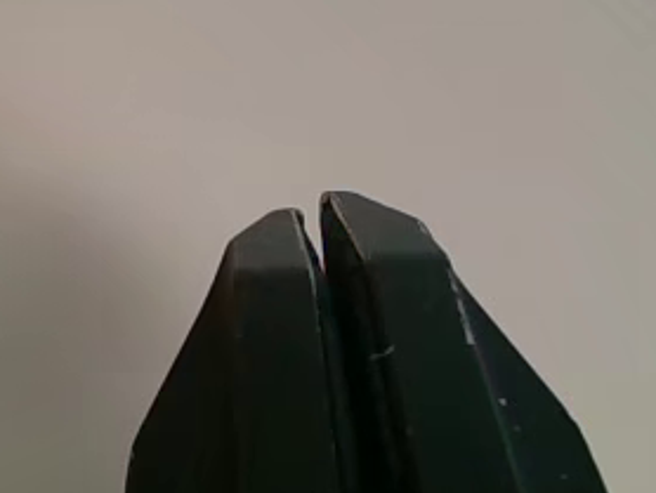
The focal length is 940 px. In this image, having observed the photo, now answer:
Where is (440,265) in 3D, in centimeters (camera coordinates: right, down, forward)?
(0.9, 0.1, 7.7)

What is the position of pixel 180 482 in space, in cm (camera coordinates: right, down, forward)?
(-1.0, 1.6, 6.3)

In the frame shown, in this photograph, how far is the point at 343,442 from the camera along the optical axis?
0.07 metres

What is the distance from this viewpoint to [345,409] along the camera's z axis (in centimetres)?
7.0

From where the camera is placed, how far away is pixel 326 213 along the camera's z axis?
3.56 inches

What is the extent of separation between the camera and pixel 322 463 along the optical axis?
0.06m

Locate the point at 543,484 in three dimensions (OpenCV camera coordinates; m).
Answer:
(0.014, 0.016, 0.065)

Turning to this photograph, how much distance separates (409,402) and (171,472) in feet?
0.06

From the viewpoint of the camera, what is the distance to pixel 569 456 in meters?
0.07

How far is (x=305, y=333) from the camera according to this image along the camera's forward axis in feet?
0.23

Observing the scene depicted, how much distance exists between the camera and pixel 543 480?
0.214ft

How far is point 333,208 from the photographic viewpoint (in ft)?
0.29

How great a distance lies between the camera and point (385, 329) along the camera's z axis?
0.231 ft
